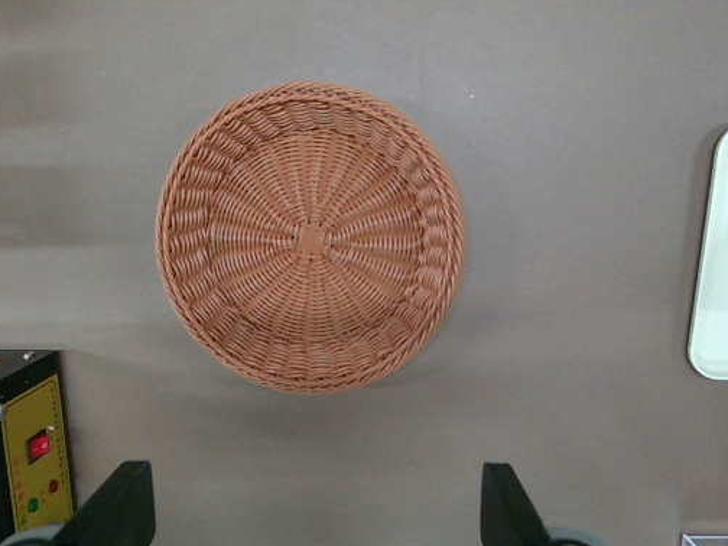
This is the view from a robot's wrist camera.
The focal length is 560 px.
| lens-to-spot at (418, 46) distance (cm) | 55.0 |
| the spot at (106, 152) distance to camera (cm) | 57.4 |
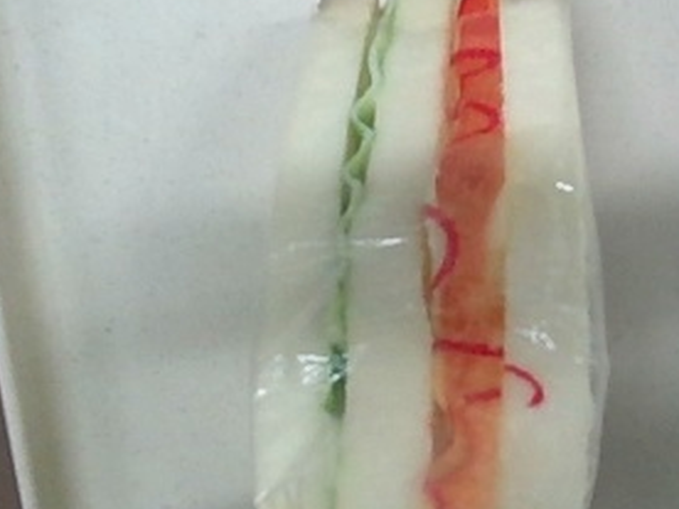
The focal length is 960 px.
| lens-to-spot at (62, 188) distance (cm) | 21.4 |
| the spot at (631, 446) distance to camera (cm) | 21.2 |
